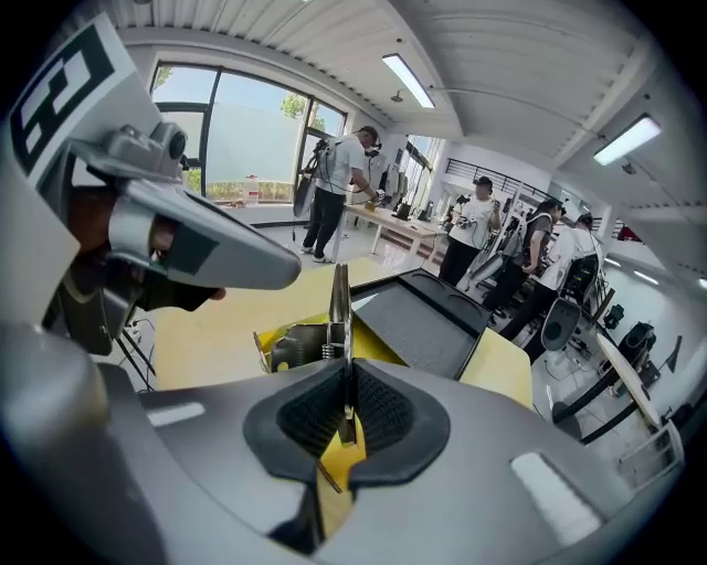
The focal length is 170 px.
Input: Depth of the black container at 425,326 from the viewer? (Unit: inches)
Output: ~15 in
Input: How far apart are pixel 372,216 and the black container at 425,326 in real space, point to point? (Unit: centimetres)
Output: ~219 cm
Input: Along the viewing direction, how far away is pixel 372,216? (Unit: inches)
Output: ~92 in
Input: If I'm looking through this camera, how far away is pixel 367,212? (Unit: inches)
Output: ~96 in
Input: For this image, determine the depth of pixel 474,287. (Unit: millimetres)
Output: ~3762 mm
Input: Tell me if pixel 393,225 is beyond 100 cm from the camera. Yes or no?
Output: Yes
